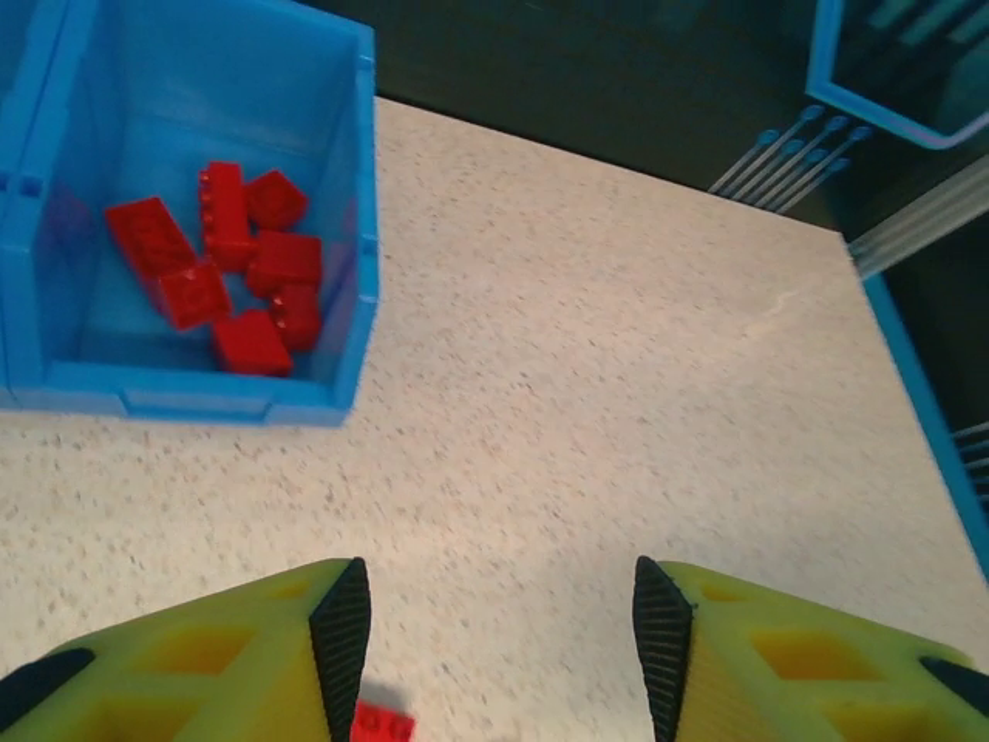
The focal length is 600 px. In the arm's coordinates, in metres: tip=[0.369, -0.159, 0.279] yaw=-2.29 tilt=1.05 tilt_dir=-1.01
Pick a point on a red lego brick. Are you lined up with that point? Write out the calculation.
Red lego brick: at (275, 204)
Spot straight below the gripper: (266, 663)
Error right in the picture ≈ -0.048 m
Error up in the picture ≈ 0.269 m
Picture right, in the arm's axes = (cos(yaw), sin(yaw)) = (cos(-2.29), sin(-2.29)) = (-0.659, -0.752)
Picture up, in the arm's axes = (-sin(yaw), cos(yaw)) = (0.752, -0.659)
Move = error right * picture right + error up * picture up = -0.048 * (-0.659, -0.752) + 0.269 * (0.752, -0.659) = (0.234, -0.141) m
Goal = tip + move = (0.369, -0.159) + (0.234, -0.141) = (0.603, -0.300) m
Distance to move = sqrt(0.234^2 + (-0.141)^2) = 0.273 m
Lined up (within 0.02 m)? 0.273 >= 0.02, so no
